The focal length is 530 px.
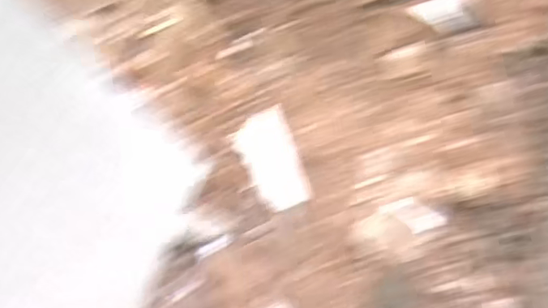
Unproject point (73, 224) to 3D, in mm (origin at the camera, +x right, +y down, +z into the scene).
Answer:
(-161, 57, 426)

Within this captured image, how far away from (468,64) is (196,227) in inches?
14.18

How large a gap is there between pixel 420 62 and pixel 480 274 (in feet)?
0.808

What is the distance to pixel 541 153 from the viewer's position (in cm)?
54.8

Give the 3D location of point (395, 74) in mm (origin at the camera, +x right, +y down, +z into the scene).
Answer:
(140, -92, 614)

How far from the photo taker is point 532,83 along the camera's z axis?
0.596 metres

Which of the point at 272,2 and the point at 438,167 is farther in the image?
the point at 272,2

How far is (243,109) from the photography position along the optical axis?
613 millimetres

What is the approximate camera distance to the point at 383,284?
0.506 meters

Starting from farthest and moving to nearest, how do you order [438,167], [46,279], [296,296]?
[438,167]
[296,296]
[46,279]

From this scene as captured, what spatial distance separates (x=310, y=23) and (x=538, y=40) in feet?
0.883

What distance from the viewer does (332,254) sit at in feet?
1.685

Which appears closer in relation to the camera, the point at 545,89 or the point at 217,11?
the point at 545,89

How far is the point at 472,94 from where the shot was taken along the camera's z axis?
593mm

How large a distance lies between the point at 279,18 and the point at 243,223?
27.8 centimetres

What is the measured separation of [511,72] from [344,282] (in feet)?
1.033

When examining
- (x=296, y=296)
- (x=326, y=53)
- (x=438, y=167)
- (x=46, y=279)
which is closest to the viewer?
(x=46, y=279)

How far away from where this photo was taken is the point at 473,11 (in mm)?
656

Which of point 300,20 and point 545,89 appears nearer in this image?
point 545,89

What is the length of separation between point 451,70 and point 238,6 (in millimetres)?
277

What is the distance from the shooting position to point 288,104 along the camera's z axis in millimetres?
602

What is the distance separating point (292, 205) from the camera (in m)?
0.536

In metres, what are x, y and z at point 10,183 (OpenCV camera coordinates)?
(-0.188, 0.021, 0.380)
